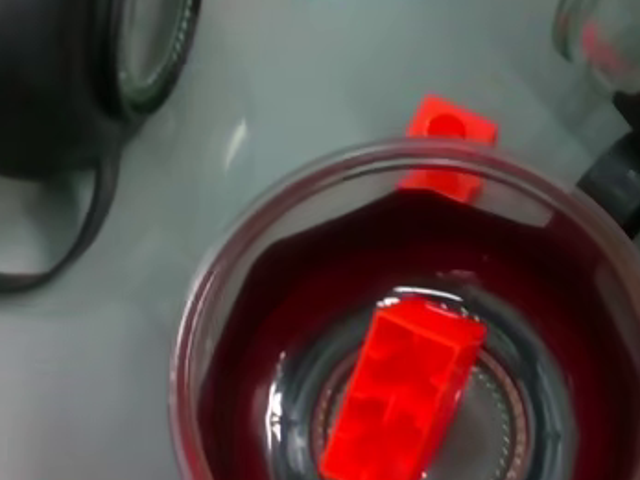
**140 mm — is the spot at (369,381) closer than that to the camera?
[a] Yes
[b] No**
[b]

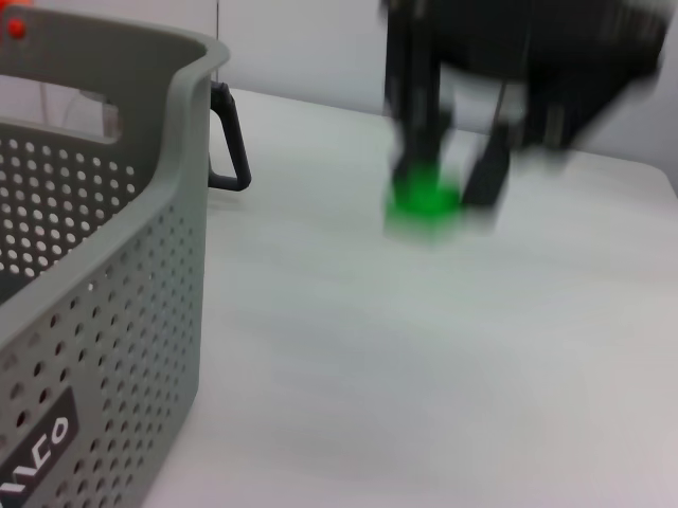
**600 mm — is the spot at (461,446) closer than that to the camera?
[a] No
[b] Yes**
[b]

